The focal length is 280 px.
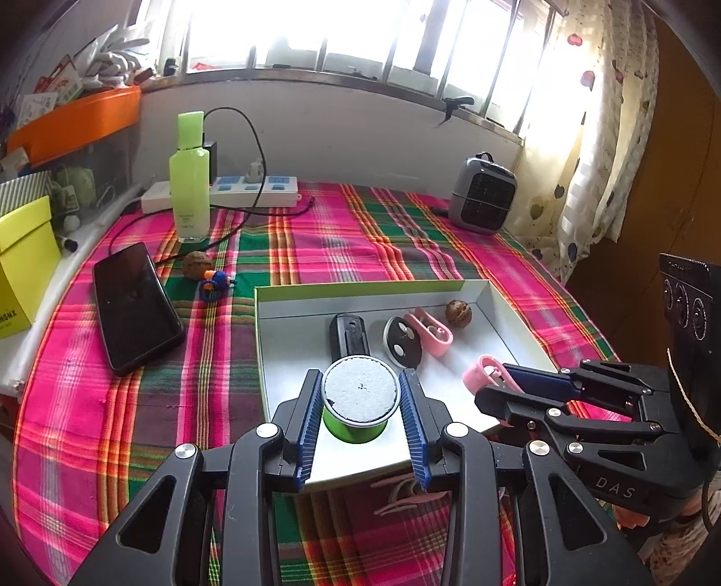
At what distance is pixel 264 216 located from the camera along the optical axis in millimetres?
352

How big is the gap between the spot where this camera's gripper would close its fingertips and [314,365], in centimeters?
8.1

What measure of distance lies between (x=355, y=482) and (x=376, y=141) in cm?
60.6

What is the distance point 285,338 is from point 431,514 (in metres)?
0.170

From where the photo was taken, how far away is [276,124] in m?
0.449

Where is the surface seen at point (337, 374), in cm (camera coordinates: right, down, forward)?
(-1.0, 2.9, 11.5)

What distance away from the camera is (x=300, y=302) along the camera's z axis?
8.83 inches

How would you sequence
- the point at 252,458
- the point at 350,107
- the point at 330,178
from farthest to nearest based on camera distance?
the point at 330,178 > the point at 350,107 > the point at 252,458

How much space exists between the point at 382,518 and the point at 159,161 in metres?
0.660

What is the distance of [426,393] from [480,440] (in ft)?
0.452

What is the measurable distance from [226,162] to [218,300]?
1.305ft

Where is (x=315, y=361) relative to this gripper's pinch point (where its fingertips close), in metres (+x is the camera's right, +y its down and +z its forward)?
(-0.034, 0.007, 0.076)

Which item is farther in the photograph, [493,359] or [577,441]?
[493,359]

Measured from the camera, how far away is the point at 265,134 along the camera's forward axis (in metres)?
0.455

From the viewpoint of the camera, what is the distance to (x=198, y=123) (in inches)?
8.03

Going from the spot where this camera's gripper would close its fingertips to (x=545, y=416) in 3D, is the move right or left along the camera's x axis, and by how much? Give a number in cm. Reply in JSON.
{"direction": "right", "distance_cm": 9.0}

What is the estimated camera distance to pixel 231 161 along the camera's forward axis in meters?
0.466

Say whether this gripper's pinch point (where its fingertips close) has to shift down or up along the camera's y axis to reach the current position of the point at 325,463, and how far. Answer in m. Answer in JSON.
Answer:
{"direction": "down", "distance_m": 0.062}

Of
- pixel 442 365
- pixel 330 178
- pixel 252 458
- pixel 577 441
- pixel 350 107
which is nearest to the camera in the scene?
pixel 252 458

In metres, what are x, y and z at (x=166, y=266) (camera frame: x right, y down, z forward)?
(-0.208, -0.043, 0.244)

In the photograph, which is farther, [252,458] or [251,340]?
[251,340]

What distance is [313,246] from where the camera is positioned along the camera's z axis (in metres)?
0.318

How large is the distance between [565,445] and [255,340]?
21.5cm

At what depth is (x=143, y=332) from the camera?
17.5 centimetres

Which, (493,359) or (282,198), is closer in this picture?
(493,359)

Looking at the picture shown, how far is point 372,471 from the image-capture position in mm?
126

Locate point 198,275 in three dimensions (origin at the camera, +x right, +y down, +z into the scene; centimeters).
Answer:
(-15.1, -2.9, 22.7)
